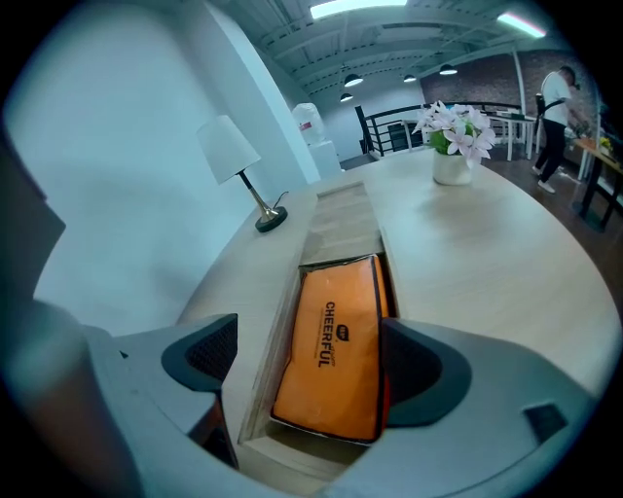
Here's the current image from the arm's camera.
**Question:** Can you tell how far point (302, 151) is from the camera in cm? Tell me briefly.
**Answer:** Depth: 109.0 centimetres.

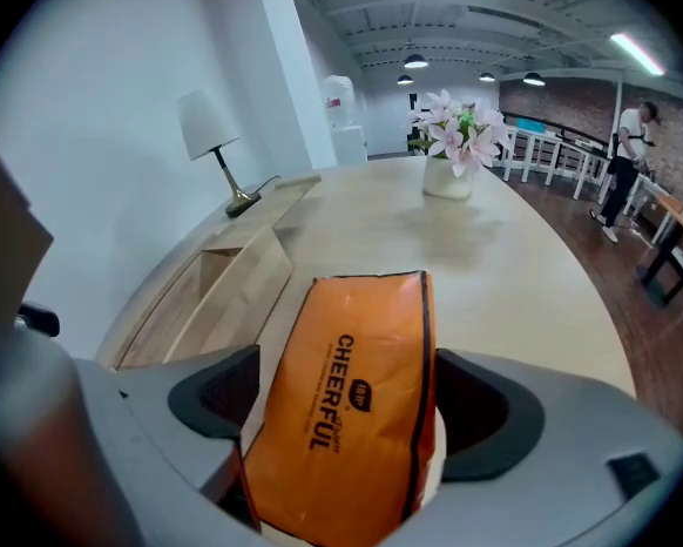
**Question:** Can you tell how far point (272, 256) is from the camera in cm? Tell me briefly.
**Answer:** Depth: 21.0 centimetres.

